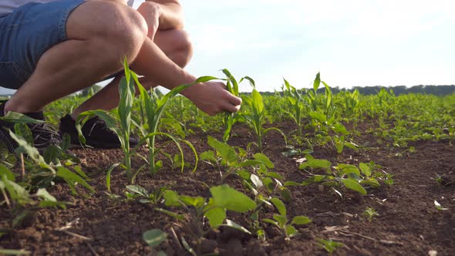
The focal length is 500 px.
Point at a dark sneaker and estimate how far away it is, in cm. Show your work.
Pixel: (93, 133)
Opposite edges: (60, 124), (136, 144)
Apparent span = sqrt((136 - 60)^2 + (144 - 124)^2) = 79 px
True span ≈ 24.4 cm
Depth = focal length * true span / apparent span = 500 * 24.4 / 79 = 154.4 cm
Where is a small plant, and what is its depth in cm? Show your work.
Pixel: (231, 159)
Opposite edges: (201, 153), (273, 167)
Apparent span = sqrt((273 - 201)^2 + (167 - 153)^2) = 73 px
True span ≈ 17.7 cm
Depth = focal length * true span / apparent span = 500 * 17.7 / 73 = 121.2 cm
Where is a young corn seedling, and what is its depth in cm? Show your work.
Pixel: (123, 118)
Opposite edges: (126, 59), (129, 181)
Apparent span = sqrt((129 - 126)^2 + (181 - 59)^2) = 122 px
True span ≈ 28.4 cm
Depth = focal length * true span / apparent span = 500 * 28.4 / 122 = 116.4 cm
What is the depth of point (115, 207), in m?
1.068
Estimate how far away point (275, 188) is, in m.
1.189
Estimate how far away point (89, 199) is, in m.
1.096
